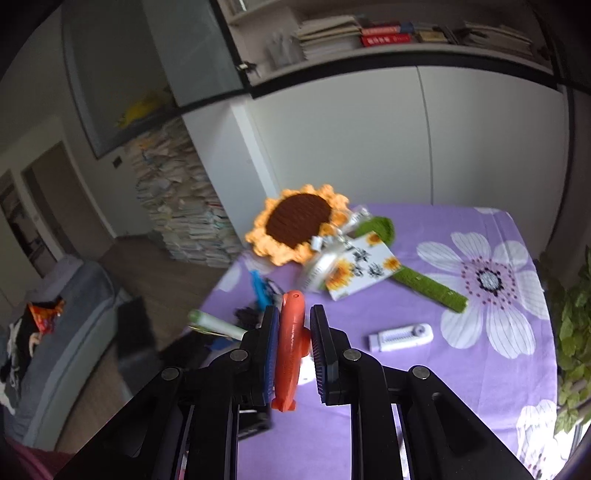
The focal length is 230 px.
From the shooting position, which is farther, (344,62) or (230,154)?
(230,154)

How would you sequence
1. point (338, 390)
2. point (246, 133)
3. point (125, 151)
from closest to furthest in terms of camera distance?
1. point (338, 390)
2. point (246, 133)
3. point (125, 151)

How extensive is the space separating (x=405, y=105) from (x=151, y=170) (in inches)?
50.32

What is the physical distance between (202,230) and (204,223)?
0.226 ft

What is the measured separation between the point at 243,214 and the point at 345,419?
2.633 feet

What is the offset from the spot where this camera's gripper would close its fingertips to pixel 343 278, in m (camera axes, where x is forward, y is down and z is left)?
(0.186, 0.000, -0.069)

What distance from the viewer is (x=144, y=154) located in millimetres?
1010

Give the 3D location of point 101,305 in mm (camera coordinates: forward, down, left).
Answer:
(980, 320, 1154)

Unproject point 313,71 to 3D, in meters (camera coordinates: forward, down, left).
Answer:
(0.493, -0.511, -0.056)

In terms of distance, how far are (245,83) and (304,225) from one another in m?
0.543

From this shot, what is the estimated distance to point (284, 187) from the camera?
79.1 cm

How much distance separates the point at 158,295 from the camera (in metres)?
1.377

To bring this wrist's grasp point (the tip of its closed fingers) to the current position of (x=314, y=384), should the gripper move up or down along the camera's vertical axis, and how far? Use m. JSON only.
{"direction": "down", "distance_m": 0.118}

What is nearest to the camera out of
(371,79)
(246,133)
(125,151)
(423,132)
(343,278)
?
(343,278)

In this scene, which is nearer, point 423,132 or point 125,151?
point 423,132

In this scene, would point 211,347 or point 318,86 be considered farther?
point 318,86

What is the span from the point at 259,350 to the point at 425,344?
235mm

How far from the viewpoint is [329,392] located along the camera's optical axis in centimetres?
6.6

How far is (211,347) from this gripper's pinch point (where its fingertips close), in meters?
0.137

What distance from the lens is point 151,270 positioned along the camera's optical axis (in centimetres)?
167.8

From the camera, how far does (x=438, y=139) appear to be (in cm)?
47.0

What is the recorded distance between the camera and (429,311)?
0.841ft

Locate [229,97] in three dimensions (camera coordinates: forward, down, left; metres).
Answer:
(0.522, -0.443, 0.181)

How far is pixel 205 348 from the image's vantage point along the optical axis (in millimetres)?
209

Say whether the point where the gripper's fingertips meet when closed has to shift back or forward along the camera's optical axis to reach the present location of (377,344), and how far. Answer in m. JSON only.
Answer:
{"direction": "forward", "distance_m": 0.110}

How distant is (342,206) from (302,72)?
17.41 inches

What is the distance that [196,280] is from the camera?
4.517 feet
